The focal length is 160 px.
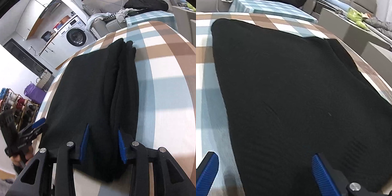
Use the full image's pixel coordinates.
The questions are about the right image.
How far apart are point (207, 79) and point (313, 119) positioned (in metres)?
0.140

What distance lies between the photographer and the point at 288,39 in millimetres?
323

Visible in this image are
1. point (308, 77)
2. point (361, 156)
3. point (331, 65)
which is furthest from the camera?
point (331, 65)

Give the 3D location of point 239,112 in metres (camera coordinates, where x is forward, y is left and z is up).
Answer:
(0.148, 0.053, -0.013)

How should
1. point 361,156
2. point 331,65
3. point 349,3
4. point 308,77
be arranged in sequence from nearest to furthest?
point 361,156
point 308,77
point 331,65
point 349,3

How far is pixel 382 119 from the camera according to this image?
238 mm

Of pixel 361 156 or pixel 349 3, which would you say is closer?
pixel 361 156

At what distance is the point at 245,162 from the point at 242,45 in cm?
19.2

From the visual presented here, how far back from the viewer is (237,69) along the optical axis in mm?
195

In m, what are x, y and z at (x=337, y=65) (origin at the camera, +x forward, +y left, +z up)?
(0.305, -0.088, 0.065)

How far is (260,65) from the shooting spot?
0.709 feet

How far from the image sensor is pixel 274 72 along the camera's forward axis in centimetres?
21.5

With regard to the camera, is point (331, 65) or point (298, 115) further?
point (331, 65)

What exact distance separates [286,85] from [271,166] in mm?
110

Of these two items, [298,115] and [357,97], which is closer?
[298,115]

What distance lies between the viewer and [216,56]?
0.664ft

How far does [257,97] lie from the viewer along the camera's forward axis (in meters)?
0.172

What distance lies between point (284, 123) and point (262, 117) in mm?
24

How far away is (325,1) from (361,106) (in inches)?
104.67

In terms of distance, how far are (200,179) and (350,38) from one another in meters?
1.002

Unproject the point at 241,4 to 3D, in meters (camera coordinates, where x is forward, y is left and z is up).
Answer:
(1.104, 0.389, 0.790)

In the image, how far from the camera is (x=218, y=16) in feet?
1.262

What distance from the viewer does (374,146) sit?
0.616 feet
